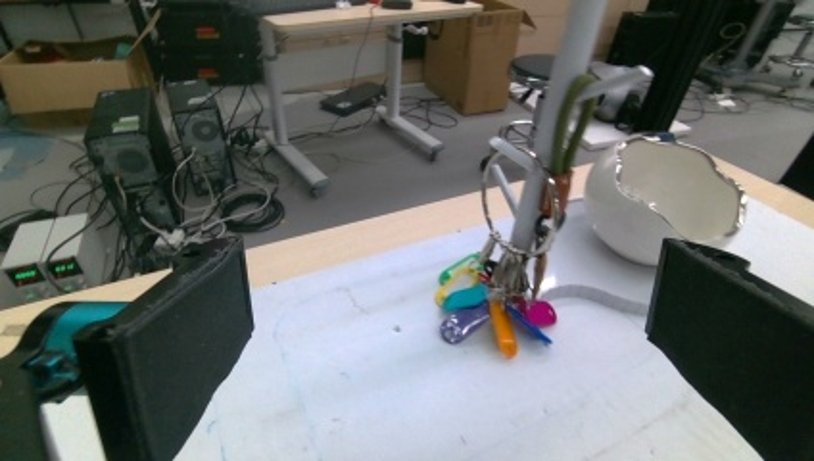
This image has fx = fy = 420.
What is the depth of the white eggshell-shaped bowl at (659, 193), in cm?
42.0
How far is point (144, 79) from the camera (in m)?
2.153
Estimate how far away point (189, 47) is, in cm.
232.2
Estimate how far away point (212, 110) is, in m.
1.442
